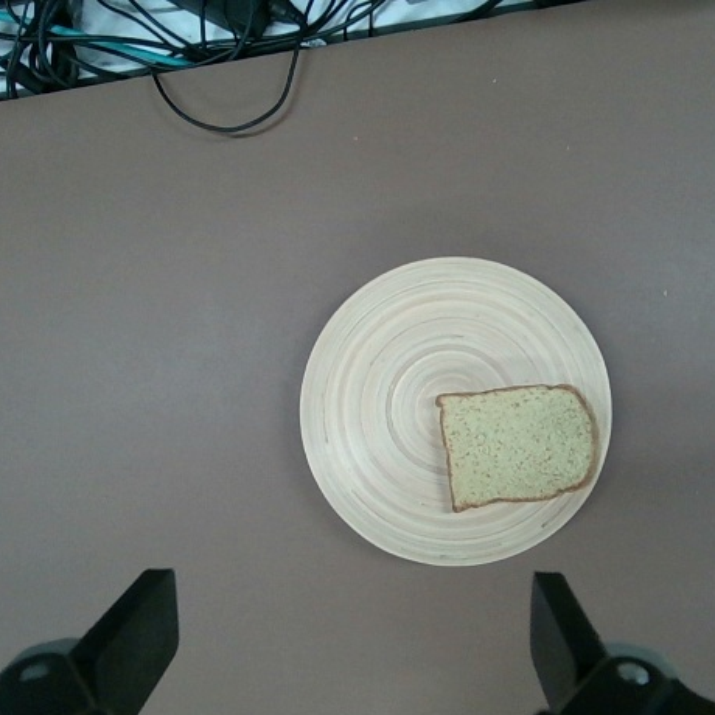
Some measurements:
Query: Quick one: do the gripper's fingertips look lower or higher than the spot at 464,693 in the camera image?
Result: Higher.
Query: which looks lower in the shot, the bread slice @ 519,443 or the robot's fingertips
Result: The robot's fingertips.
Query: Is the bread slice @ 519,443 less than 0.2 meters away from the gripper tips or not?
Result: No.
